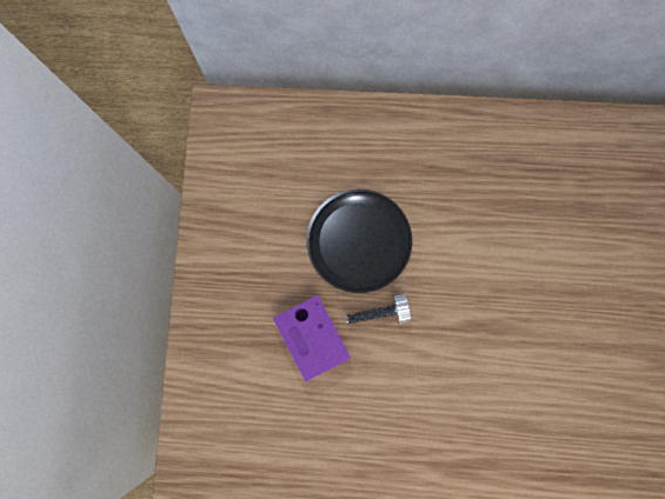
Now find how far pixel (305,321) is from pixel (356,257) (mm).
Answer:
148 millimeters
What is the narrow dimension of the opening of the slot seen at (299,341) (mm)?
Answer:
17 millimeters
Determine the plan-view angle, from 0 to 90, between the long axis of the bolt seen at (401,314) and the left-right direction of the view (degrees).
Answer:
11 deg
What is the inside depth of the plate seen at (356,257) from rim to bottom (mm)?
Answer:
10 millimeters
